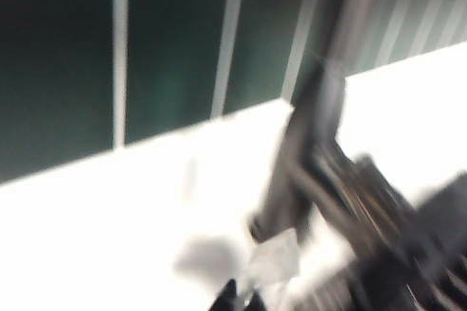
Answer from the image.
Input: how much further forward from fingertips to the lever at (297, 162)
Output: 0.160 m forward.
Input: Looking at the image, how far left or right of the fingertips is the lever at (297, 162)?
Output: 0.018 m to the right, more or less.
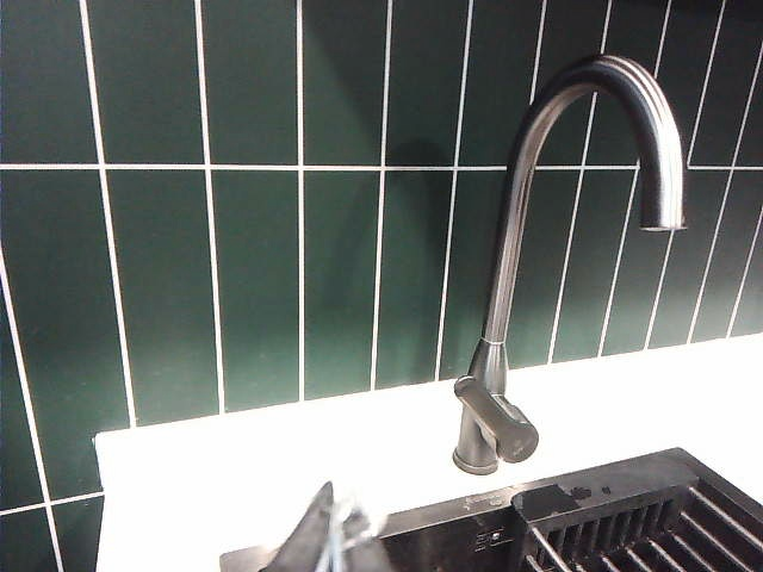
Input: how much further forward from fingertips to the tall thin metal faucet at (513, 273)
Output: 0.373 m forward.
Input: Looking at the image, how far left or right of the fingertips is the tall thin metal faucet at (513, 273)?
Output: 0.116 m to the right, more or less.
